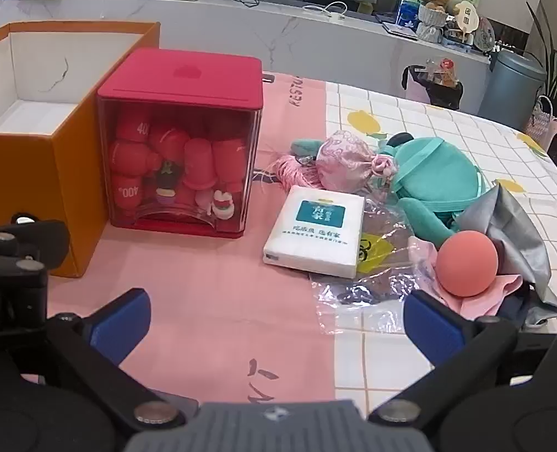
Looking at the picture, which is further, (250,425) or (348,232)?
(348,232)

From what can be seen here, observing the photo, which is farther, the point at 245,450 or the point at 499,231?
the point at 499,231

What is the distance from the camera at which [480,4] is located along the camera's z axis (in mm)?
1612

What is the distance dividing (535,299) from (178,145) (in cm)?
30.7

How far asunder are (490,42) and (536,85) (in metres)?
0.380

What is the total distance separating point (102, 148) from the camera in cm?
27.5

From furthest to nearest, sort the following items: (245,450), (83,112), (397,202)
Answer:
(397,202)
(83,112)
(245,450)

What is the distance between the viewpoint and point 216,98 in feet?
0.846

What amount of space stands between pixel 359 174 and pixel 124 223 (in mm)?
211

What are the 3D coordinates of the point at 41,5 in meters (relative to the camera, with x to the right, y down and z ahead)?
(-1.121, -1.010, 1.502)

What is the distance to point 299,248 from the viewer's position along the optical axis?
11.75 inches

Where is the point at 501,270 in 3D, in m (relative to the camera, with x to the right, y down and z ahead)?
(0.185, 0.040, 0.308)

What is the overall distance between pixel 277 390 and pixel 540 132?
71.08 inches

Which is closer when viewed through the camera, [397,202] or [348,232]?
[348,232]

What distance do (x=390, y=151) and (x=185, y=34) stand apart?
149.8cm

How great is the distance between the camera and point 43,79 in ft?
1.409

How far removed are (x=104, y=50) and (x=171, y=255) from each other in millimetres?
278

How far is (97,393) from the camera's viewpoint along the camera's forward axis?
63 millimetres

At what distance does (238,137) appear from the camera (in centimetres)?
27.6

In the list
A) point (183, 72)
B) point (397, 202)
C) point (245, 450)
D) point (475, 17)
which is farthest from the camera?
point (475, 17)

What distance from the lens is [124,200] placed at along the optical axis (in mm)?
298

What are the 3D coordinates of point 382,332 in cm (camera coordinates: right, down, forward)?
(7.1, 7.4, 27.3)

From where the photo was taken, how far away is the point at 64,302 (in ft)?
0.820
